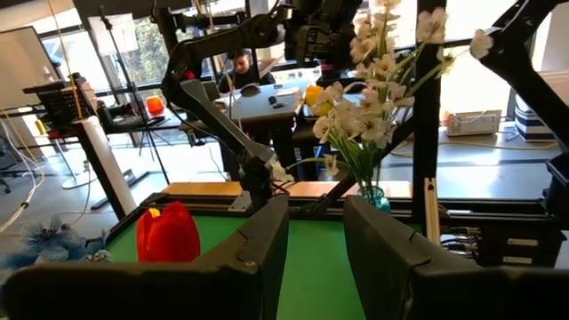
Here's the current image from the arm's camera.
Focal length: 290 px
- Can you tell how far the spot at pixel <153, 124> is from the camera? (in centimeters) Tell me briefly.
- The spot at pixel <153, 124> is at a depth of 245.3 centimeters.
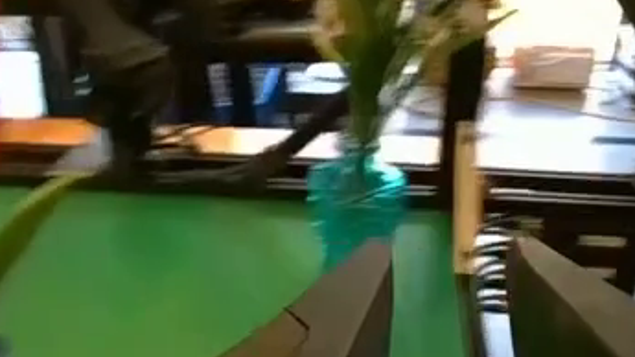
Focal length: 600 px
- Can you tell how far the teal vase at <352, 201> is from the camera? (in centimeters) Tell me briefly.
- The teal vase at <352, 201> is at a depth of 55.2 centimeters.
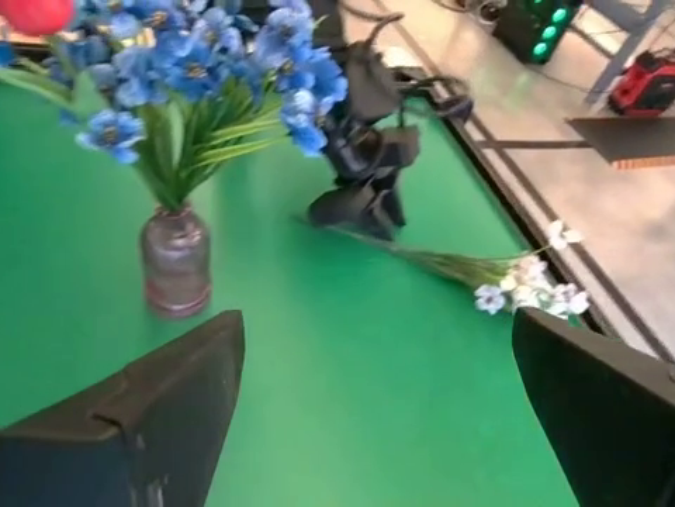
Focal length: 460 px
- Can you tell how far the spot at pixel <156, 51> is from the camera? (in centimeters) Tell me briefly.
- The spot at pixel <156, 51> is at a depth of 24.1 centimeters.
